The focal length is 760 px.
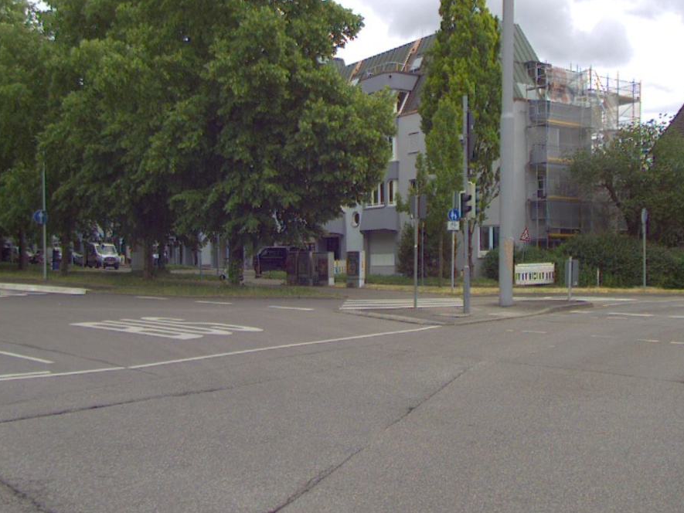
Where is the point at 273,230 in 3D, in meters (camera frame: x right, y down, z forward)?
(-2.47, -0.87, 26.78)

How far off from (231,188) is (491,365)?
15760 millimetres

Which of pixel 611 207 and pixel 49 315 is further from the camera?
pixel 611 207

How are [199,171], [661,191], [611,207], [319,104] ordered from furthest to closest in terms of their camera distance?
[611,207], [661,191], [199,171], [319,104]

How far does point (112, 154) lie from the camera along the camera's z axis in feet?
95.1

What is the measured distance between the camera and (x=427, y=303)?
2098cm

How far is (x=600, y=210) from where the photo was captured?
1769 inches

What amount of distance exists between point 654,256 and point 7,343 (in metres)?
33.7

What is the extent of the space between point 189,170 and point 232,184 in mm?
2346

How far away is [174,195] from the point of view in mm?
24568

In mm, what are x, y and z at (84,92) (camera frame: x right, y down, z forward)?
(-10220, -6245, 29588)

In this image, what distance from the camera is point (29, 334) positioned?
537 inches

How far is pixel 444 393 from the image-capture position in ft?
27.6

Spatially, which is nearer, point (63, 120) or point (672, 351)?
point (672, 351)

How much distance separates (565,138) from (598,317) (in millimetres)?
33725

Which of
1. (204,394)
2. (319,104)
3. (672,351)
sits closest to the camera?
(204,394)

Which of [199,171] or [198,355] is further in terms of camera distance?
[199,171]

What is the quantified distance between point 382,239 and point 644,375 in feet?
128

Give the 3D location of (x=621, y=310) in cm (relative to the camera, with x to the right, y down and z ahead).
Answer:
(694, 130, 1962)

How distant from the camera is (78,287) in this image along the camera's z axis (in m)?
26.6

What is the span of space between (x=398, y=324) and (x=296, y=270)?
62.2 ft

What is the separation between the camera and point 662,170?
40648mm

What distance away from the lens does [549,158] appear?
42.8 m
